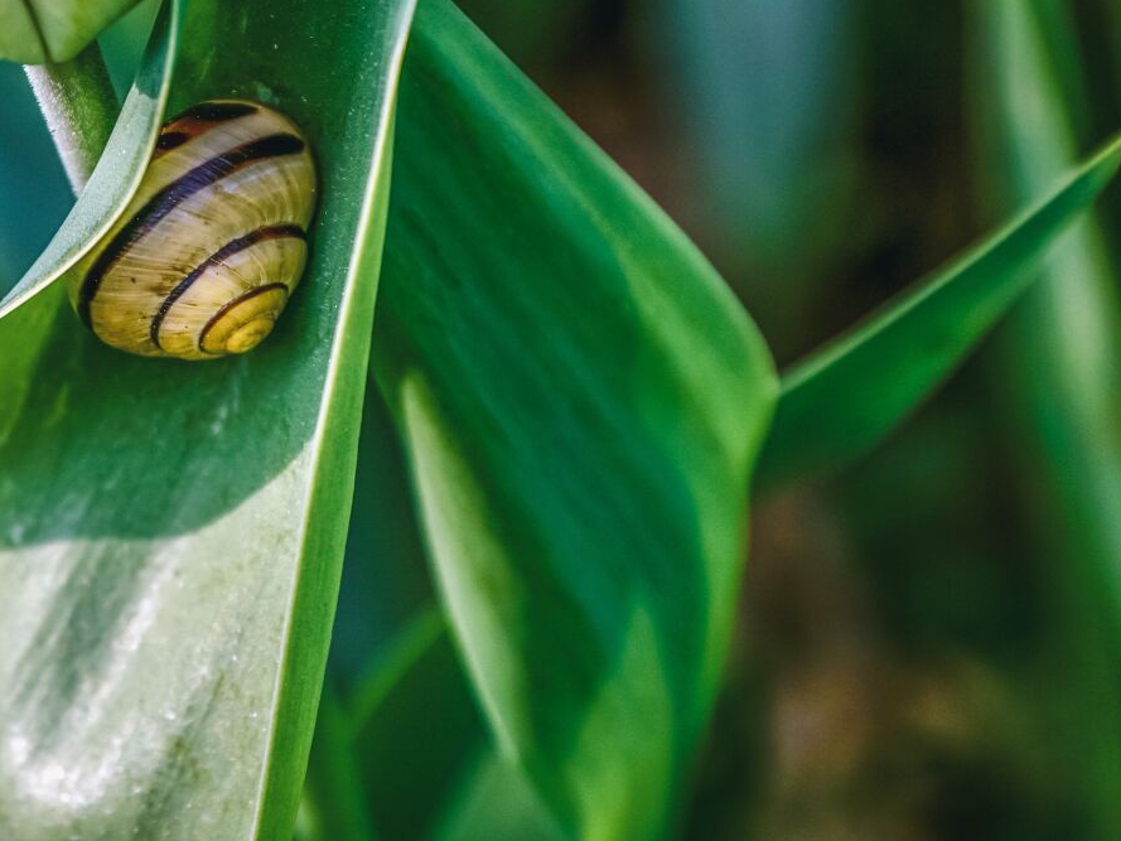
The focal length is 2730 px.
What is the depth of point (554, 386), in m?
0.22
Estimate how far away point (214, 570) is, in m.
0.20
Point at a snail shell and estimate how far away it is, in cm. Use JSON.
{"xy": [206, 236], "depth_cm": 19.8}
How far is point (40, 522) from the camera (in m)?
0.21
